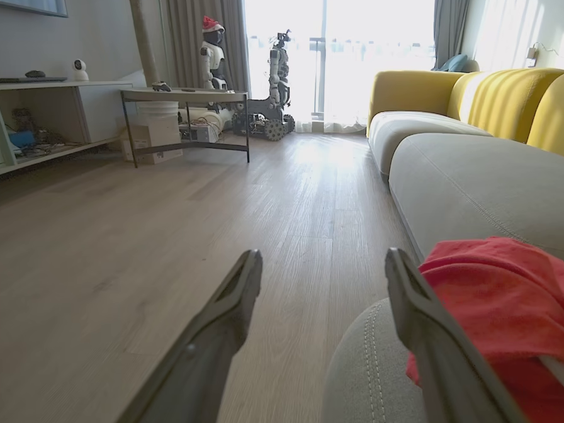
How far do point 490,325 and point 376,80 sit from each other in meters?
2.888

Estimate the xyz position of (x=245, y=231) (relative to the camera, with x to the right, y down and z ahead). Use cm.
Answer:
(-14.4, 8.2, 131.0)

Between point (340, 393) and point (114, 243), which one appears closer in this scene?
point (340, 393)

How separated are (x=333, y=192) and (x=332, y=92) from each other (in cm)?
248.7

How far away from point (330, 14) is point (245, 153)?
7.093 feet

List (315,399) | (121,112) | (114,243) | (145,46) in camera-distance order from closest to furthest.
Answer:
1. (315,399)
2. (114,243)
3. (121,112)
4. (145,46)

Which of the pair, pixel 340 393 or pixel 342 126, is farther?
pixel 342 126

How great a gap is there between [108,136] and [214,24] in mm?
1739

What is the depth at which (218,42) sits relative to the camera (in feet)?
10.903

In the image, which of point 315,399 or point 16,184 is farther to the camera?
point 16,184

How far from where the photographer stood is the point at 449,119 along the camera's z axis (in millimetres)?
1861

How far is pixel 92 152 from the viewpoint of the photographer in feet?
8.426

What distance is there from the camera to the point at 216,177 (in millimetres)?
2030

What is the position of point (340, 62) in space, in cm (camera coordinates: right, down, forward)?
(69.6, -177.9, 367.5)

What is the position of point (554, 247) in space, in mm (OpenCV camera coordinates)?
(428, 58, 442)

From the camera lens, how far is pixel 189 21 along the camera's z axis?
3538 mm

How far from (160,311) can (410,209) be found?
834mm

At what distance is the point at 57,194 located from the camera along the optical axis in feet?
5.894

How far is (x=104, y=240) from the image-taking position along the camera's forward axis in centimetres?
127.9

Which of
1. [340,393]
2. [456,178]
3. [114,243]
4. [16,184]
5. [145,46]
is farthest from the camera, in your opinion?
[145,46]

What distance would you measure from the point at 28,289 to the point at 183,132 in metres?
1.992

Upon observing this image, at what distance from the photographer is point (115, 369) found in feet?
2.312

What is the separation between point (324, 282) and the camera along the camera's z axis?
3.162 ft
